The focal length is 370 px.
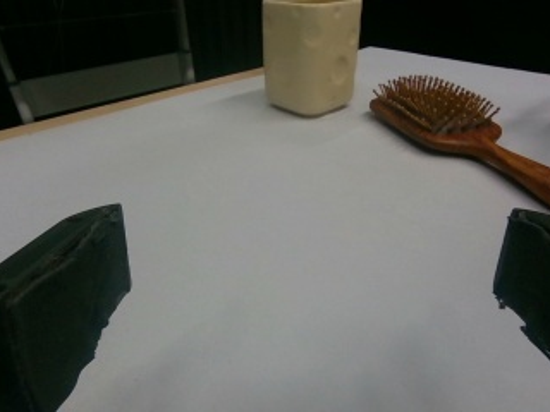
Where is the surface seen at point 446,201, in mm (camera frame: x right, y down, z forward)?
(123, -3, 266)

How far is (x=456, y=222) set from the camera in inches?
9.66

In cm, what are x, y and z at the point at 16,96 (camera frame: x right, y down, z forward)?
(-101.3, -42.7, 145.5)

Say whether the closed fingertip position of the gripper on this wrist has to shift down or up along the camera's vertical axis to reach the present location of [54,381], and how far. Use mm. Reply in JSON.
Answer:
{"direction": "down", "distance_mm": 23}

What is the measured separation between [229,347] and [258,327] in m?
0.017

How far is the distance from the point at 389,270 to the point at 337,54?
0.257 m

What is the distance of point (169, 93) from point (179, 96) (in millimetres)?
62

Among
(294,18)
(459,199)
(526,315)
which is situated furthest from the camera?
(294,18)

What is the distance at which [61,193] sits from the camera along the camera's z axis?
0.288 m

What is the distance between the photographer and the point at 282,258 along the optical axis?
220 millimetres

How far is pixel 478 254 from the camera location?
21.9cm

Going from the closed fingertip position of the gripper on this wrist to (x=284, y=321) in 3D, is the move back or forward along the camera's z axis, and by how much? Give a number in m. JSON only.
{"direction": "forward", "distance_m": 0.068}

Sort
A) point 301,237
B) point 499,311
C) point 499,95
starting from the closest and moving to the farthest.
1. point 499,311
2. point 301,237
3. point 499,95

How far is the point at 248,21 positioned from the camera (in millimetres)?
2230

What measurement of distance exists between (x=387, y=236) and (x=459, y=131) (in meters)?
0.156

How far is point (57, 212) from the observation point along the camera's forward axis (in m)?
0.265

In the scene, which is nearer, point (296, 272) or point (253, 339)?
point (253, 339)

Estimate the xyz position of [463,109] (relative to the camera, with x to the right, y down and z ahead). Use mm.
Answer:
(177, -91, 348)

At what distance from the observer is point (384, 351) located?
16.7 centimetres

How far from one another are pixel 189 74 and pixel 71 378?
6.243 ft

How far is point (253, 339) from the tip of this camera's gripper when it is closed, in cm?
8.4

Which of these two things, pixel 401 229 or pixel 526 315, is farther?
pixel 401 229

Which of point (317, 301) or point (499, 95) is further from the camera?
point (499, 95)

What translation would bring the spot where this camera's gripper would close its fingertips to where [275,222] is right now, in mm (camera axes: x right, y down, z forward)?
(-10, 3, 136)

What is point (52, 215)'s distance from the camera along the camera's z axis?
0.263 metres

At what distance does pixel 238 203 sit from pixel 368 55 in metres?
0.495

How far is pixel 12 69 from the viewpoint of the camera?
1.450m
